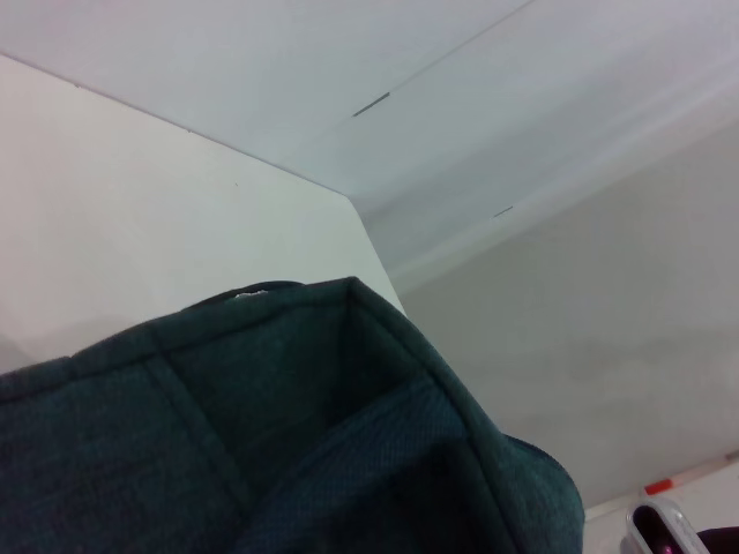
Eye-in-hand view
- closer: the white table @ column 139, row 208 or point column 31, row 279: Point column 31, row 279
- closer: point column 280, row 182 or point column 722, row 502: Point column 280, row 182
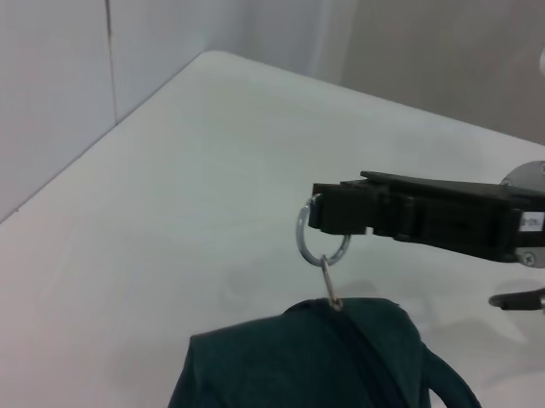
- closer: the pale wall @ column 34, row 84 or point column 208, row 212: The pale wall @ column 34, row 84
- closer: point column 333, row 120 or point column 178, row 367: Point column 178, row 367
